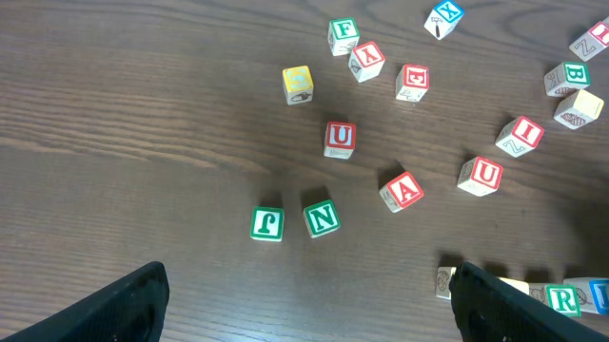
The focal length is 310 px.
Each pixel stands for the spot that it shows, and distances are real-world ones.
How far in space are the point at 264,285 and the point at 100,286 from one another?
16.3 centimetres

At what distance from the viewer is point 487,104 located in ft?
1.266

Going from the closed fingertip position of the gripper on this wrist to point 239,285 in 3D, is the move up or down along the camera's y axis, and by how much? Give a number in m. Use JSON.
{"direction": "down", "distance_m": 0.082}

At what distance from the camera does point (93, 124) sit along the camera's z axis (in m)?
0.355

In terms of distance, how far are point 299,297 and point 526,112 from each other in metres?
0.357

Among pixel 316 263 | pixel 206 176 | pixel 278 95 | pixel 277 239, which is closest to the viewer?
pixel 277 239

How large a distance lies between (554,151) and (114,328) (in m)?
0.461

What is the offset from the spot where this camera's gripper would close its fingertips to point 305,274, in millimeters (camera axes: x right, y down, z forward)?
(0, 72, 222)

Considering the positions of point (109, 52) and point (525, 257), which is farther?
point (109, 52)

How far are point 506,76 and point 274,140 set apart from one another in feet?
1.030

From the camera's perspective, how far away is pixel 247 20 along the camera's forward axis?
408 mm

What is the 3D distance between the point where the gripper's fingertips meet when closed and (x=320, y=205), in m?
0.214

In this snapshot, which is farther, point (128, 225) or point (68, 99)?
point (68, 99)

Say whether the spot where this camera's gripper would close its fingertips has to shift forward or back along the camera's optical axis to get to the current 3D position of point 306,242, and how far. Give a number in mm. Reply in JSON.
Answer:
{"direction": "forward", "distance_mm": 232}

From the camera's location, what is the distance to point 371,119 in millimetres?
373

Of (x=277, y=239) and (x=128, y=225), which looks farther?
(x=128, y=225)

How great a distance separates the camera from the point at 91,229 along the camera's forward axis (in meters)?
0.320

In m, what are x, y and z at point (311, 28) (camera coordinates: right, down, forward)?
(0.007, -0.189, 0.408)

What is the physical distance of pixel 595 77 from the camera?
40.6 centimetres

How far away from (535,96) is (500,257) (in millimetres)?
217

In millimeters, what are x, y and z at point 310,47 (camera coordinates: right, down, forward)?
(5, -160, 399)

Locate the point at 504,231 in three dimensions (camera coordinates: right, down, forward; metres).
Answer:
(0.220, 0.066, 0.340)

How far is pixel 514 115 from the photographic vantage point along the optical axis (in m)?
0.383

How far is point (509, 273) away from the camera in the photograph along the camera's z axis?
1.073 feet

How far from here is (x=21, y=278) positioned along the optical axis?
0.995 feet

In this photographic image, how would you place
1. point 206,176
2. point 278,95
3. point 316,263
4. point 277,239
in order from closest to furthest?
point 277,239, point 316,263, point 206,176, point 278,95

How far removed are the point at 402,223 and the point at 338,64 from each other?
21.2 centimetres
